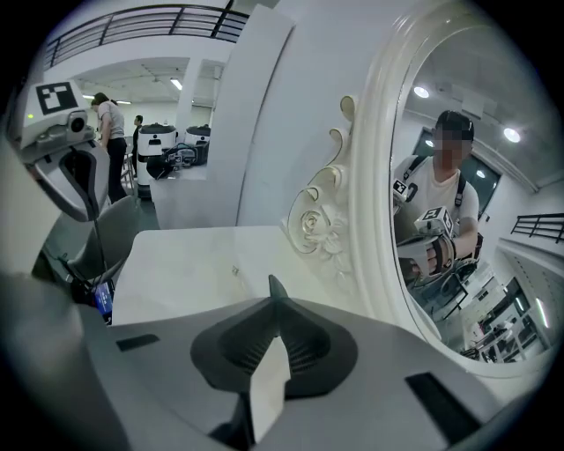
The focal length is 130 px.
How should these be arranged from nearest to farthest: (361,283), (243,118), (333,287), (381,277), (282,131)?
(381,277), (361,283), (333,287), (282,131), (243,118)

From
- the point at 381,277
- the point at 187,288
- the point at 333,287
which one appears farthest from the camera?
the point at 187,288

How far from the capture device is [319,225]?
226mm

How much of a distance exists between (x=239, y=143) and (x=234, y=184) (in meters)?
0.27

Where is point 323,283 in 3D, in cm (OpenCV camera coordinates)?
(8.5, 9.8, 23.7)

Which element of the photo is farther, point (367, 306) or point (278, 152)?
point (278, 152)

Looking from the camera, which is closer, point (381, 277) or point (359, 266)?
point (381, 277)

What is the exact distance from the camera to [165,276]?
0.25 meters

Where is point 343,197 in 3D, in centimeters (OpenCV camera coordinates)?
(10.0, -5.4, 19.3)

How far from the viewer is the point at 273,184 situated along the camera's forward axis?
51.4 centimetres

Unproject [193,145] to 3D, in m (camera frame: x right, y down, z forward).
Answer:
(-0.656, -0.662, 0.808)

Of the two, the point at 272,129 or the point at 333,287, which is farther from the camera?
the point at 272,129

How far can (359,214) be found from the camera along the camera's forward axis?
0.17 m

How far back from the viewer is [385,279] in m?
0.14

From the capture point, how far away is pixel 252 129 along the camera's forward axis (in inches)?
26.04

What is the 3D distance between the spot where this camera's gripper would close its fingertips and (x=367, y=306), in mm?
150

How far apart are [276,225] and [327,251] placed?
290mm

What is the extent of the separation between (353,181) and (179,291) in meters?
0.39

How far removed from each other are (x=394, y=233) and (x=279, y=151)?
18.53 inches

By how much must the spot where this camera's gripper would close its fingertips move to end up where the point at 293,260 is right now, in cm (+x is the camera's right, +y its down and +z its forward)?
(3.9, 1.0, 18.2)

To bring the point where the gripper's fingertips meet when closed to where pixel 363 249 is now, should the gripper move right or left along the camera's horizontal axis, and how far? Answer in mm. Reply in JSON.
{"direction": "right", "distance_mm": 122}

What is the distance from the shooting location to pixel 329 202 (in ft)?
0.73

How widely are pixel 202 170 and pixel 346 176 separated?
3.264 feet

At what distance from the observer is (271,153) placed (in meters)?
0.53

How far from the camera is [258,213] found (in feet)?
2.15

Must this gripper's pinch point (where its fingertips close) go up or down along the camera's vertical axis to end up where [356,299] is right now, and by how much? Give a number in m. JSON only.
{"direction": "down", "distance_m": 0.053}

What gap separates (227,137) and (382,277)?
89.3 centimetres
